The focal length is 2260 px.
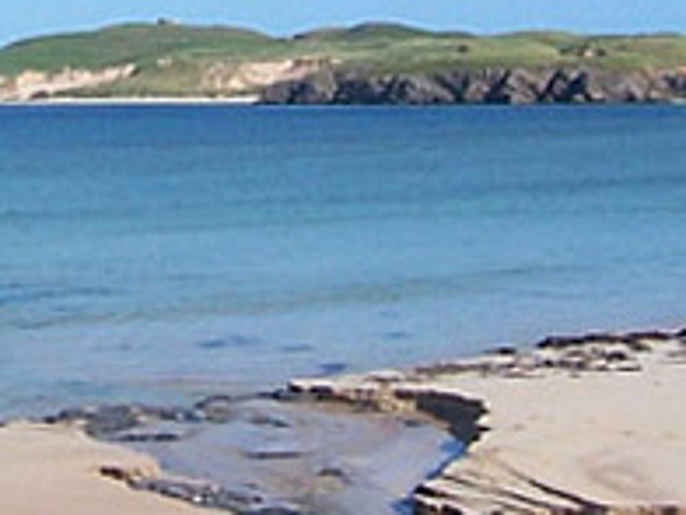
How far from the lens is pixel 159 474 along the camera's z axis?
1662 cm

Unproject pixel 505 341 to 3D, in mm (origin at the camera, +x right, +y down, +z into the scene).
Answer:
(1777, 947, 26461)

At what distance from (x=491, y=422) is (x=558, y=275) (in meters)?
18.1

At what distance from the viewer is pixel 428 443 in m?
18.4

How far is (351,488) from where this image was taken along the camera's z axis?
53.4 feet

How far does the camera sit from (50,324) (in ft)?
95.7

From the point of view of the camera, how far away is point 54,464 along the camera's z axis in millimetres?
16871

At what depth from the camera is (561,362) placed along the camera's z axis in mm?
22848

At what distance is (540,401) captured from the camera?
19.4 m

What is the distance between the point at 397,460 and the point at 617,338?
811cm

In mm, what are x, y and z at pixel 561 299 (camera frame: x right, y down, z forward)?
(2901, 563, 32009)

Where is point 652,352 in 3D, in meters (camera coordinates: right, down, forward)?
(3.03, 0.94, 23.68)

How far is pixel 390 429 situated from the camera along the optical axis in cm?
1918

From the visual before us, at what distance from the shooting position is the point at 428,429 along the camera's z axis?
19124 mm
